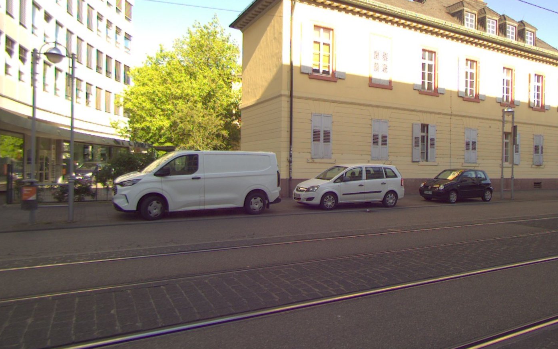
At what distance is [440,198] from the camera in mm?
16870

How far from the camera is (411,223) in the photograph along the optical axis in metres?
9.14

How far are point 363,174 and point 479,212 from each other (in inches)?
165

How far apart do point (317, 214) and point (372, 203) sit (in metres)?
4.00

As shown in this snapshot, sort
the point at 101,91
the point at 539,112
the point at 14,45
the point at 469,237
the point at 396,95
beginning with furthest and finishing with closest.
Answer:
the point at 101,91, the point at 539,112, the point at 14,45, the point at 396,95, the point at 469,237

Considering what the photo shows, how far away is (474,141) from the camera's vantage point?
912 inches

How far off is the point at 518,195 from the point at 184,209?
16.2m

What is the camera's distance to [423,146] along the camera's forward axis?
2156 centimetres

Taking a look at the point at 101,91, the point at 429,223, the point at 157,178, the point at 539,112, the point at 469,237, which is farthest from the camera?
the point at 101,91

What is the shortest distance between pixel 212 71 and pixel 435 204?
2076 centimetres

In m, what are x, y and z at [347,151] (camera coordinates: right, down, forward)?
(3.36, -1.10, 19.07)

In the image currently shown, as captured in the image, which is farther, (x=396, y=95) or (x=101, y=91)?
(x=101, y=91)

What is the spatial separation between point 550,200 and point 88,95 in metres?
35.6

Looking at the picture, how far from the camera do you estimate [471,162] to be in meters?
23.0

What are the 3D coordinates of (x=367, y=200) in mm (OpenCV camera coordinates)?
(3612, 1017, 15734)

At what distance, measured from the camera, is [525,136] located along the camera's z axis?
25.4 m

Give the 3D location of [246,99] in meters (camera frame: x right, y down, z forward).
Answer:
(-1.66, -3.82, 20.92)

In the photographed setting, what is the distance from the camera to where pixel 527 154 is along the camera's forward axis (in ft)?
84.0

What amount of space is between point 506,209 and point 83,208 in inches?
547

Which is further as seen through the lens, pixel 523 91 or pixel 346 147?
pixel 523 91

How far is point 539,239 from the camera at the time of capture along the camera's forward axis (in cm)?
703

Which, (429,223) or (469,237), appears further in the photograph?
(429,223)

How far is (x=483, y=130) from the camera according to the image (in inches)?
922
